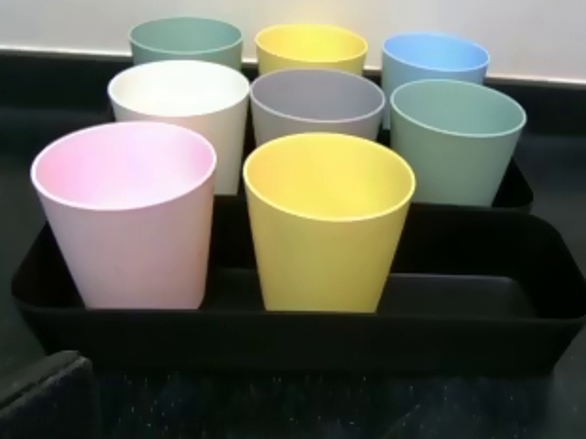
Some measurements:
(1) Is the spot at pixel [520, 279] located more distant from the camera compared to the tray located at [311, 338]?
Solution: yes
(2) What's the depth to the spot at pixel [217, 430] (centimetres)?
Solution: 26.4 centimetres
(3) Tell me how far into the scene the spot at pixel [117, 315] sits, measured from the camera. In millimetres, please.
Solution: 261 millimetres
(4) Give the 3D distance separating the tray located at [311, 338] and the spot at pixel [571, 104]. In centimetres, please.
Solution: 33.3 centimetres
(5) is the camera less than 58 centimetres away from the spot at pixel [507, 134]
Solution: yes
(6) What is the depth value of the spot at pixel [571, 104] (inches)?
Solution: 18.7 inches
